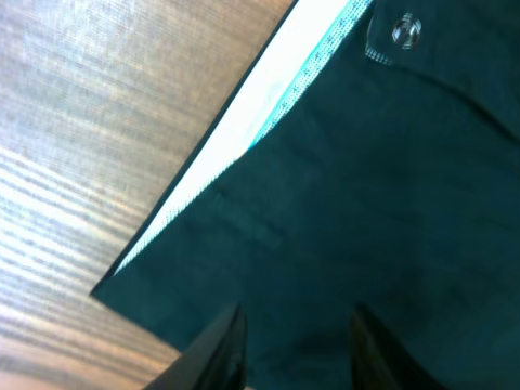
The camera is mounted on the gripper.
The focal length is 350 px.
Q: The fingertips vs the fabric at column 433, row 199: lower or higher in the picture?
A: lower
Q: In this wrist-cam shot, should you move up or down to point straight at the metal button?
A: up
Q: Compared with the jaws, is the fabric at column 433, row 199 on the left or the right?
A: right
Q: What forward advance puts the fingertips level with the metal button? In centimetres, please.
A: 13 cm
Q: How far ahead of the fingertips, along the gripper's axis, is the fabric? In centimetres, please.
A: 12 cm
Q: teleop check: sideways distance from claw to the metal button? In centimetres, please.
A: right by 6 cm
